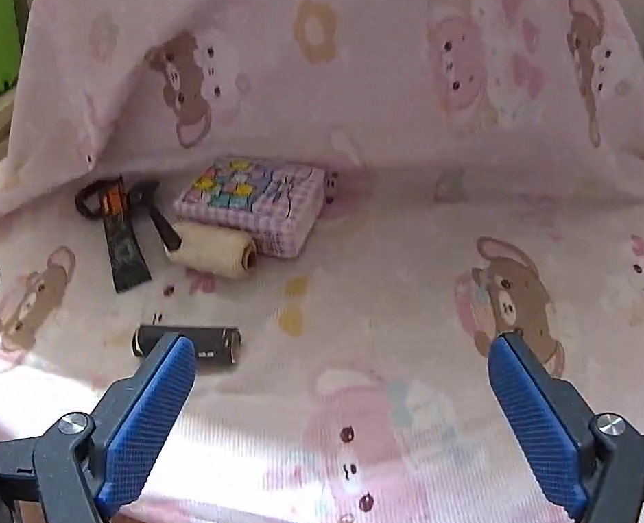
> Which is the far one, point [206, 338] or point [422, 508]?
point [206, 338]
